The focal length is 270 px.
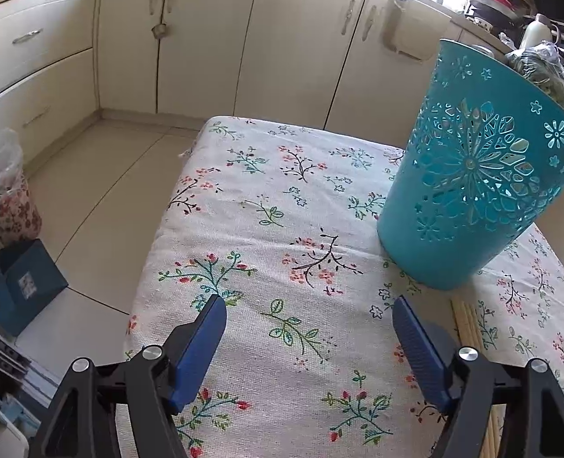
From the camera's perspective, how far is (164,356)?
71 mm

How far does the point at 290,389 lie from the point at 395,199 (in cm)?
14.7

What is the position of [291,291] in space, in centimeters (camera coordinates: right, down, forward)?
(0.6, 3.7, 16.0)

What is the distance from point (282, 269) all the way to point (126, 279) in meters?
0.578

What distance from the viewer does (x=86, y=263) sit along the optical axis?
0.583m

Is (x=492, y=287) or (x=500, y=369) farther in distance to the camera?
(x=492, y=287)

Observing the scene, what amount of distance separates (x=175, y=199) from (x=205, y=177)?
0.034 meters

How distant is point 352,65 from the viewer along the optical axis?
2.661 ft

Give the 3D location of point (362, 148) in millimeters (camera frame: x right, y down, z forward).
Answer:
(98, -100, 314)

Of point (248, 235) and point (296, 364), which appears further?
point (248, 235)

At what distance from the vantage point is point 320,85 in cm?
88.8

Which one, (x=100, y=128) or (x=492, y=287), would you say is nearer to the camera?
(x=492, y=287)

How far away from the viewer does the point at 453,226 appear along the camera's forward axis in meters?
0.144

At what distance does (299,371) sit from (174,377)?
7.7cm

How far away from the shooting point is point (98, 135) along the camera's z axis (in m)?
0.988

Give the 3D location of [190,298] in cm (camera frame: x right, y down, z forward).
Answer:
(-5.2, 3.8, 14.3)

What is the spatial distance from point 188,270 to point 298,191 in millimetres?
116

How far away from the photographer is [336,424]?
0.107 meters

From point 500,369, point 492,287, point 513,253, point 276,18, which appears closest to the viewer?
point 500,369

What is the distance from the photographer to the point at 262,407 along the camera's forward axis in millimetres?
110

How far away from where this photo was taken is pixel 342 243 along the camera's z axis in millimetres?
198

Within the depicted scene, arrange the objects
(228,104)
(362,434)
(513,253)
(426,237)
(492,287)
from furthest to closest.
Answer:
(228,104) > (513,253) > (492,287) > (426,237) > (362,434)

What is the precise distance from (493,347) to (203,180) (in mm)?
268
